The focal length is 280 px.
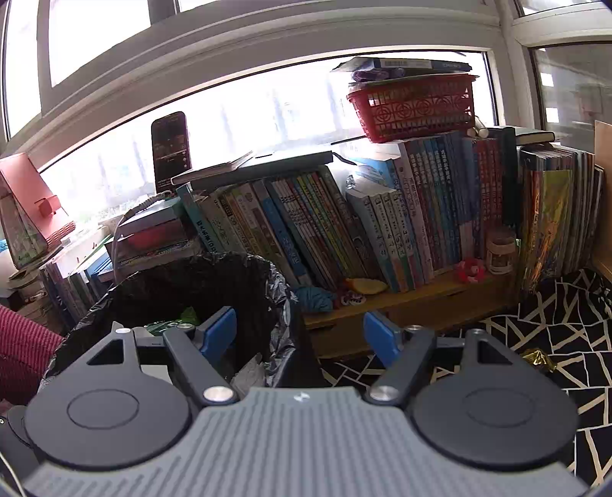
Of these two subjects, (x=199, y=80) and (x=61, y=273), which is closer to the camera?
(x=61, y=273)

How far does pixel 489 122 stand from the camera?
20.84 inches

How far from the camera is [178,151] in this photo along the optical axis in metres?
0.472

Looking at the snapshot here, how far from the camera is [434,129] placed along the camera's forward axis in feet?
1.235

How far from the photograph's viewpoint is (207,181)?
38.7 cm

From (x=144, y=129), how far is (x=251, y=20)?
33.8 cm

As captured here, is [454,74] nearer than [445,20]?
Yes

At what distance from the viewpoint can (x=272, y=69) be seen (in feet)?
1.497

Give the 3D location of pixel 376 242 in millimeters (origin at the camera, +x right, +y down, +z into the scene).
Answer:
(107, -1, 403)

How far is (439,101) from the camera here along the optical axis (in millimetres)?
354

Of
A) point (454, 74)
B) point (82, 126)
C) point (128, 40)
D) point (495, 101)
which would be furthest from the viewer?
point (495, 101)

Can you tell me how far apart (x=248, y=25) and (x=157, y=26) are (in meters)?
0.177

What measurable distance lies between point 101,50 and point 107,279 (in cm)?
48.0

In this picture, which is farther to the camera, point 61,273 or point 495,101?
point 495,101

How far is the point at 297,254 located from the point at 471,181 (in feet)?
1.003

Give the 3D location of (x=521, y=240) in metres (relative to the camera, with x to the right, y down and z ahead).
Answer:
(0.370, -0.005, 0.379)

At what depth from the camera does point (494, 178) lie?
1.240 ft

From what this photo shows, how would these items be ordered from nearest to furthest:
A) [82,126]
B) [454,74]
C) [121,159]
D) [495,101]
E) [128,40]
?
[454,74], [128,40], [82,126], [495,101], [121,159]

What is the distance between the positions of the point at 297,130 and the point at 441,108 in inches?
12.19

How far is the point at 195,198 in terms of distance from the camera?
15.51 inches

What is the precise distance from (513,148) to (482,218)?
0.131 metres

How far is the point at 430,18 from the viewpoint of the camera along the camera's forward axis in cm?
39.5

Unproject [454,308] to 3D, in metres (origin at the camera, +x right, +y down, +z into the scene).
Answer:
(0.257, 0.109, 0.424)
